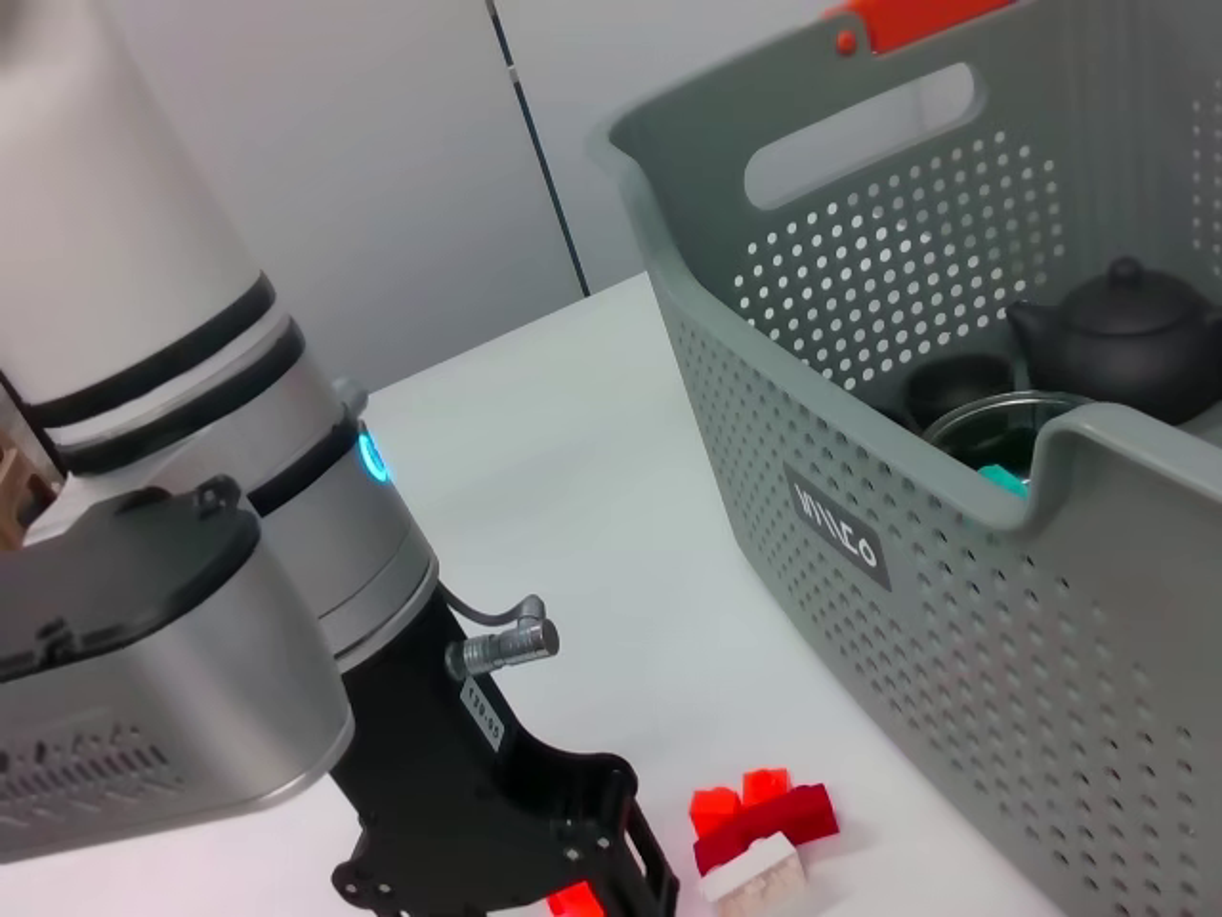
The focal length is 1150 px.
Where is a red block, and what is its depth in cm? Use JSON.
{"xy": [804, 816], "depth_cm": 37.7}
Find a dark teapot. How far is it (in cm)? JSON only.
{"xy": [1131, 339], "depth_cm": 48.4}
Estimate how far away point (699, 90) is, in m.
0.45
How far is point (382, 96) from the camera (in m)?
0.82
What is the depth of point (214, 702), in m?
0.20
